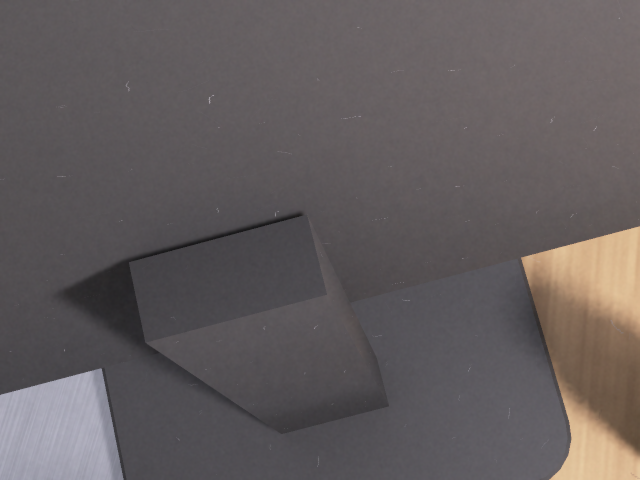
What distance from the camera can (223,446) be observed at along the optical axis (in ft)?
2.09

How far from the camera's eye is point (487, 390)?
629mm

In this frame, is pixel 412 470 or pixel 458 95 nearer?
pixel 458 95

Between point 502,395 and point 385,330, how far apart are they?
66mm

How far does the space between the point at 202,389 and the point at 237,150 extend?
0.34 m

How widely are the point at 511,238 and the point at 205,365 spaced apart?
0.13 metres

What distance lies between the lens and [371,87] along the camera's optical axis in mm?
301

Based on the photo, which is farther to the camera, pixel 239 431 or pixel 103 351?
pixel 239 431

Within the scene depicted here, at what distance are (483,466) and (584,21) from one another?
364 millimetres

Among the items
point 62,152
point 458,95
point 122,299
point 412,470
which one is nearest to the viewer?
point 62,152

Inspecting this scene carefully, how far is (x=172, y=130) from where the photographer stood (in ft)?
0.97

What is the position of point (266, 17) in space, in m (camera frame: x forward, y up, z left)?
(0.252, 0.044, 0.010)

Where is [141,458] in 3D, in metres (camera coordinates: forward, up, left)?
(0.641, -0.109, 0.089)

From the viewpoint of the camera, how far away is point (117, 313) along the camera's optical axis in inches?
17.42

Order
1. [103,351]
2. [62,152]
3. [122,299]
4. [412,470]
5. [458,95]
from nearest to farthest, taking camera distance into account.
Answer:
[62,152], [458,95], [122,299], [103,351], [412,470]

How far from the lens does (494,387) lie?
2.064 ft

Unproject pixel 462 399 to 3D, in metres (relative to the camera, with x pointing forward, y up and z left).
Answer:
(0.629, -0.078, -0.070)

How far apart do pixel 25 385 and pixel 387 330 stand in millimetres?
198

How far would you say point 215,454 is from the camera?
63.7 cm

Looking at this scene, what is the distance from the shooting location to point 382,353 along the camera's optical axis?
0.64 m

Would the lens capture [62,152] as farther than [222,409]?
No

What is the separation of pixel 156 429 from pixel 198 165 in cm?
34.5

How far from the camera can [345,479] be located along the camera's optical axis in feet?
2.06
